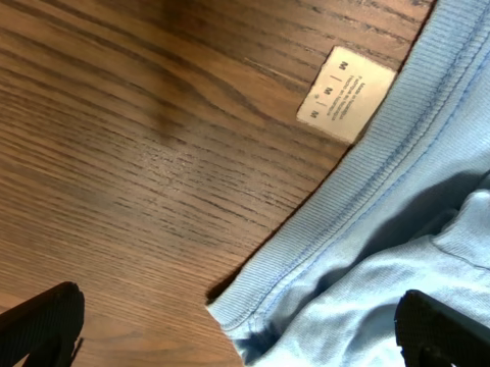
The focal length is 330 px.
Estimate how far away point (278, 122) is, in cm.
11.5
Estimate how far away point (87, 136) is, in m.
0.12
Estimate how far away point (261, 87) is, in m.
0.11
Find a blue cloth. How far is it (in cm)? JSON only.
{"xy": [435, 215], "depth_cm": 13.4}
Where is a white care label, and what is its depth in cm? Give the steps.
Pixel: (353, 82)
Edge pixels: (326, 131), (366, 58)
Apparent size = √((366 − 326)² + (131 − 58)²) = 83 px
Actual size ≈ 2.6 cm
Depth = focal length × actual size / apparent size = 330 × 2.6 / 83 = 10.3 cm
